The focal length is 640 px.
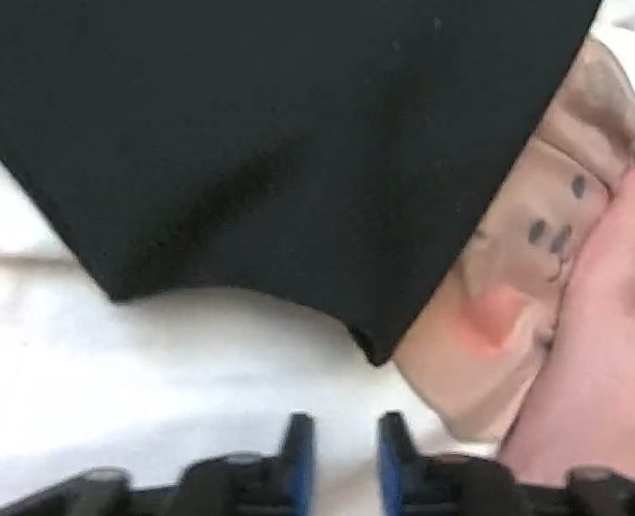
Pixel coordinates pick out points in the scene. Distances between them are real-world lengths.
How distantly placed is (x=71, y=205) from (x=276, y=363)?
7.9cm

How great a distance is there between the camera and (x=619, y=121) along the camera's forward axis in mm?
266

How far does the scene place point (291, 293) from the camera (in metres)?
0.182

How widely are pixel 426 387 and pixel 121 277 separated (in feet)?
0.382

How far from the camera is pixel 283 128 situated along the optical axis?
17.7cm

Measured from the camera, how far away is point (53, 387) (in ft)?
0.539

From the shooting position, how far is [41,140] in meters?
0.154

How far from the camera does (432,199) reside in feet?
0.675

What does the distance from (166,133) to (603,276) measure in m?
0.187

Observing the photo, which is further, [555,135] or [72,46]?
[555,135]

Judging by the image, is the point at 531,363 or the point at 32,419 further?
the point at 531,363

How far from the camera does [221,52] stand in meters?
0.171

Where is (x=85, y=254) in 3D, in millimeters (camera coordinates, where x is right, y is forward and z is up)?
(-61, 160, 1)

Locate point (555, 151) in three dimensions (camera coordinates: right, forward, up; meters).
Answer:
(0.100, 0.255, 0.046)

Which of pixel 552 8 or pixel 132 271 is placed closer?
pixel 132 271

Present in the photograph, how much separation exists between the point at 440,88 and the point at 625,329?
125 millimetres

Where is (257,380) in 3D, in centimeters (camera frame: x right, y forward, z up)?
(-1.8, 19.2, -3.7)

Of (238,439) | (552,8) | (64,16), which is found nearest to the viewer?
(64,16)

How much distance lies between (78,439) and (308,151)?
0.104m

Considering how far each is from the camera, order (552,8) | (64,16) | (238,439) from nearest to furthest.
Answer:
1. (64,16)
2. (238,439)
3. (552,8)

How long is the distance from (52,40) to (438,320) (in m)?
0.159

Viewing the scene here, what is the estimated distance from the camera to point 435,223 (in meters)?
0.206

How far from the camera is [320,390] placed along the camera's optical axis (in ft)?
0.663
